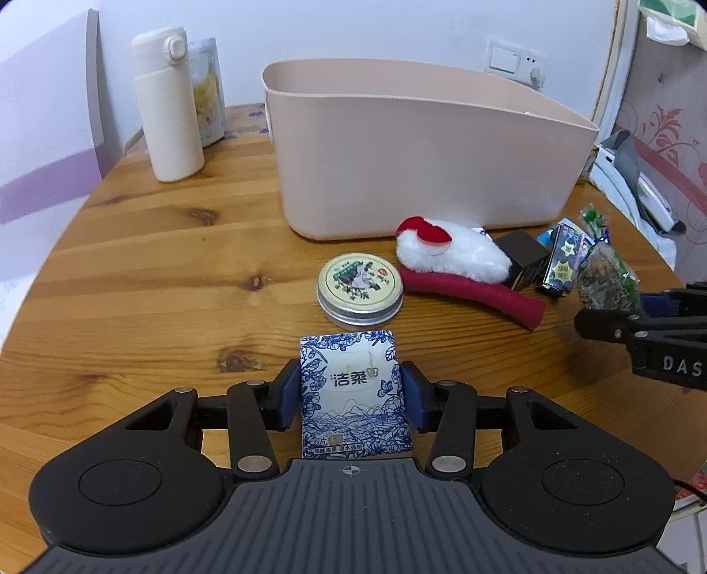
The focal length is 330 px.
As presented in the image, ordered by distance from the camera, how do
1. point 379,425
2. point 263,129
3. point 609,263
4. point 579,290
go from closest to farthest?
1. point 379,425
2. point 609,263
3. point 579,290
4. point 263,129

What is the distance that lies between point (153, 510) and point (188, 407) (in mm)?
42

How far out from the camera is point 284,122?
17.7cm

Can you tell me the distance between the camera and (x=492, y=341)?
0.198 metres

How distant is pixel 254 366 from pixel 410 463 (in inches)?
5.37

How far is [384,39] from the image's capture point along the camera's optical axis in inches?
19.46

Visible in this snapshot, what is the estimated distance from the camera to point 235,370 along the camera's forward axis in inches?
6.95

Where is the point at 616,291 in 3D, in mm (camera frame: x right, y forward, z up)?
(152, 144, -1)

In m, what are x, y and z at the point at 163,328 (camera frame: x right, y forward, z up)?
(-0.125, 0.192, -0.026)

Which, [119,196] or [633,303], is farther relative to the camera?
[119,196]

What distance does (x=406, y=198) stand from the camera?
22.3 cm

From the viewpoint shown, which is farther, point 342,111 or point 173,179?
point 173,179

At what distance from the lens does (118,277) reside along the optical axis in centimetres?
22.1

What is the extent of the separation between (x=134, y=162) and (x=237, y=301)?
34.7 cm

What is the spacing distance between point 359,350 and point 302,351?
25 mm

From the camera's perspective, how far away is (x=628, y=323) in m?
0.127

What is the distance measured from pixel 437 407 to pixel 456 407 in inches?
0.61

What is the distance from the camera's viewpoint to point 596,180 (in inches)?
15.57

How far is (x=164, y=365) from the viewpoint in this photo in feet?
0.572

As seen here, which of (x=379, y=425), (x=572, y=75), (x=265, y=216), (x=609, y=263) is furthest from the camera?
(x=572, y=75)

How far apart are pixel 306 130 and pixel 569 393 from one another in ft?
0.756

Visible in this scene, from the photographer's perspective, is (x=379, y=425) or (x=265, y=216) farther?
(x=265, y=216)

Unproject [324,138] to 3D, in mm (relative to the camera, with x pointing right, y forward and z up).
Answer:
(-16, 180, 88)
